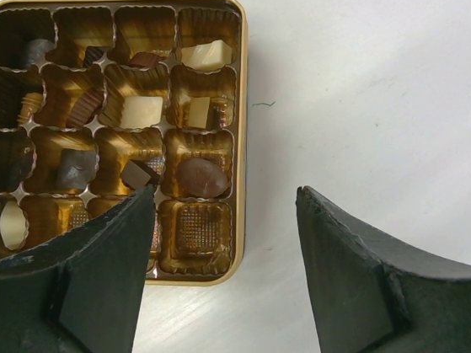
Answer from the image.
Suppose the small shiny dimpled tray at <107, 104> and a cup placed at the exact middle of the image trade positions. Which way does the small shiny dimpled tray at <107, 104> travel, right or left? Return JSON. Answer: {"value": "right"}
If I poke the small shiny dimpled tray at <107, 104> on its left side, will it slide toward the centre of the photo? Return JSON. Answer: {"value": "yes"}
